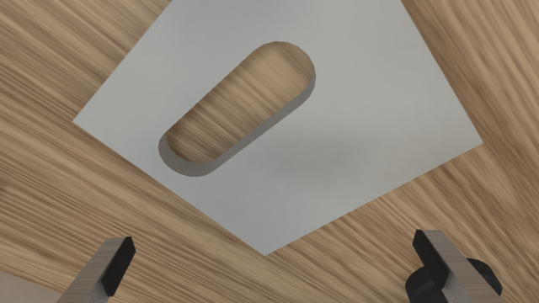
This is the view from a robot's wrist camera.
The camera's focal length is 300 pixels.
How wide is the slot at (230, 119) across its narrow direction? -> approximately 45 mm
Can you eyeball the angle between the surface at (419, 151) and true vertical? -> approximately 90°
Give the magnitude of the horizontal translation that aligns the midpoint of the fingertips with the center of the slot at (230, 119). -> approximately 32 mm
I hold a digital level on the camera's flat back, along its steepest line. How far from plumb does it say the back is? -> approximately 54°
